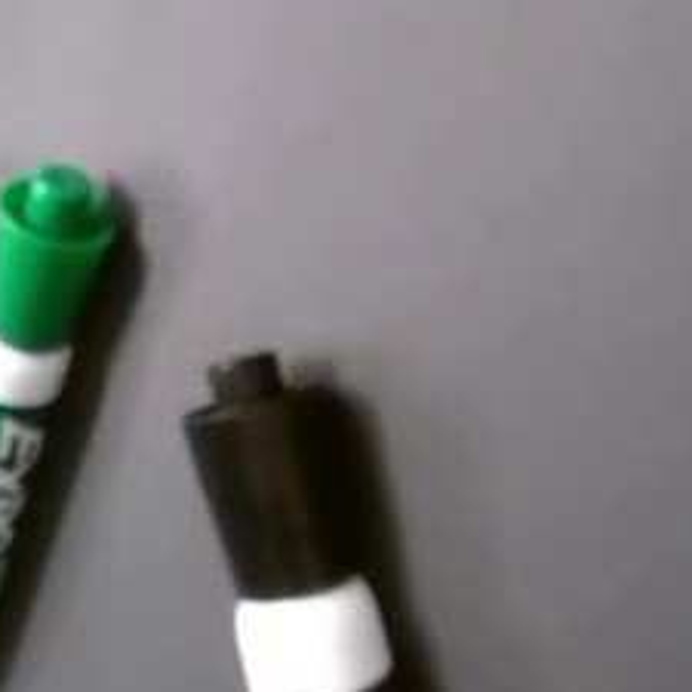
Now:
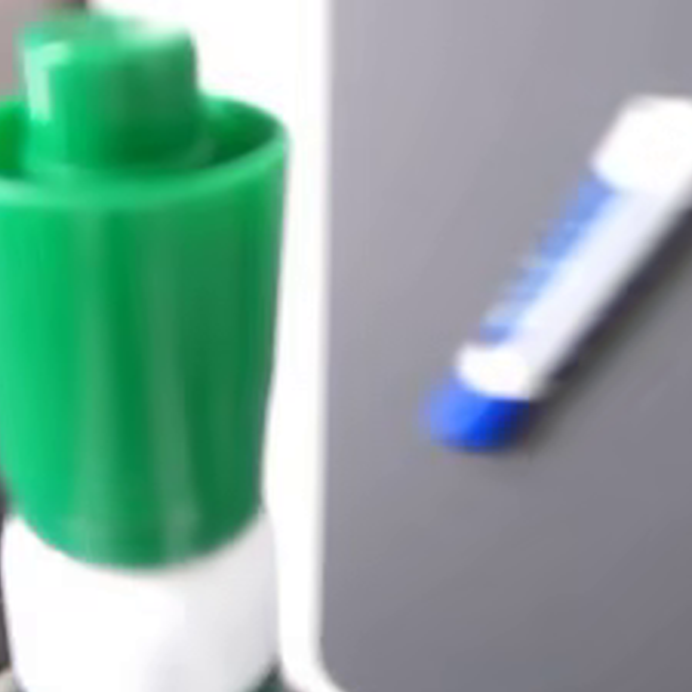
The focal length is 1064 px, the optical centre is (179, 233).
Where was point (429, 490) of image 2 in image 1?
out of view
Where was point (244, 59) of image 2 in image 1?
out of view
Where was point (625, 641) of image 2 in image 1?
out of view
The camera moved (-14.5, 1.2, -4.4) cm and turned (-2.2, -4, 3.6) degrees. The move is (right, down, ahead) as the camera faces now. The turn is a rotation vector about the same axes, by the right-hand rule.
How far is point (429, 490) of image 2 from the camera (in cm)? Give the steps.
Match in image 1: out of view, so can't triangulate
Estimated depth ≈ 34.1 cm
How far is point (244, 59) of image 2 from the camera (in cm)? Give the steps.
Match in image 1: out of view, so can't triangulate
Estimated depth ≈ 37.2 cm
